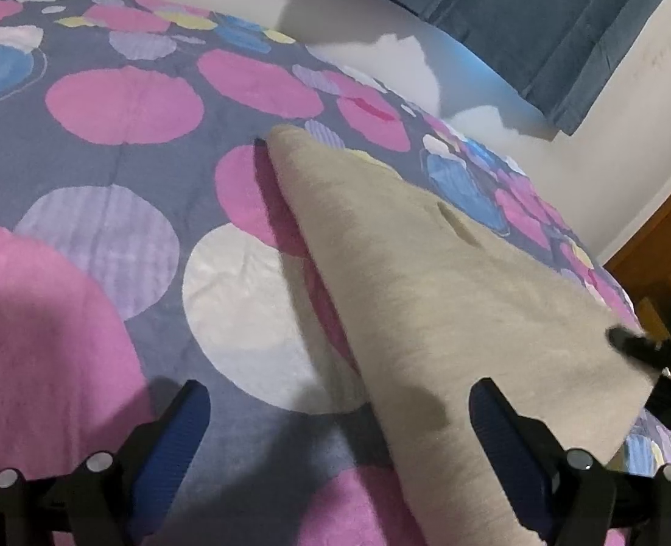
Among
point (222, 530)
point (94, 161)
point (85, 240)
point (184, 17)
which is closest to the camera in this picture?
point (222, 530)

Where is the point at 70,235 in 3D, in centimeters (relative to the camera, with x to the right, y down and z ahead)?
(-11.7, -1.7, 13.3)

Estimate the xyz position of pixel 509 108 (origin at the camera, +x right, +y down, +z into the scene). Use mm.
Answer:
(466, -447, 858)

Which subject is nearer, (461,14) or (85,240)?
(85,240)

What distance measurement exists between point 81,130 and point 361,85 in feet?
1.568

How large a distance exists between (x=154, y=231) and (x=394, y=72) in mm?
710

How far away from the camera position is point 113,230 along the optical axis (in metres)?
0.149

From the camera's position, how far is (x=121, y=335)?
0.390 feet

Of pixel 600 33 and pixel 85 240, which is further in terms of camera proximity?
pixel 600 33

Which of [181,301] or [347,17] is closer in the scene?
[181,301]

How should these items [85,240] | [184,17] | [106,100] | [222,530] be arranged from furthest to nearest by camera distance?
[184,17], [106,100], [85,240], [222,530]

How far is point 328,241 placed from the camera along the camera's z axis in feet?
0.615

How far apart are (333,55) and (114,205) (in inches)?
24.72

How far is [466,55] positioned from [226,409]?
34.05 inches

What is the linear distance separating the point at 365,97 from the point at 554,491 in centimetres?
54.2

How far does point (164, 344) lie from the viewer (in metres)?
0.130

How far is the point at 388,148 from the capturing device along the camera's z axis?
40.9cm

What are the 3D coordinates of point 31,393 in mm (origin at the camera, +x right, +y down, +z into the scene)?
(-100, 38, 87)

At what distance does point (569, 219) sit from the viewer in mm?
1412

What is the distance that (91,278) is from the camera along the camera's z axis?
0.126 m

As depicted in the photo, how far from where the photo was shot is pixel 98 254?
0.136m

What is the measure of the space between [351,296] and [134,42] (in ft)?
1.153

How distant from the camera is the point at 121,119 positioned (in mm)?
205
